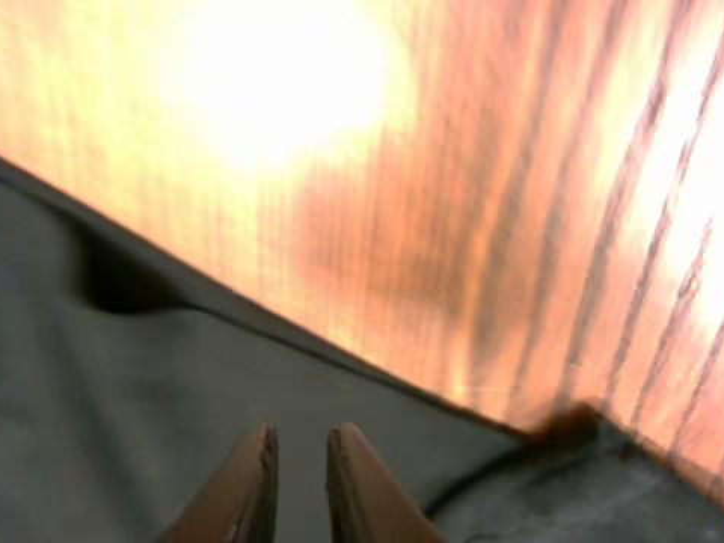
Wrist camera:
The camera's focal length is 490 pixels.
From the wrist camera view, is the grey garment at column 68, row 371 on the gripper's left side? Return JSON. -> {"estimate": true}
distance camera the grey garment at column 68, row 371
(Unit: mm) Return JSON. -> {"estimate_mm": 188}
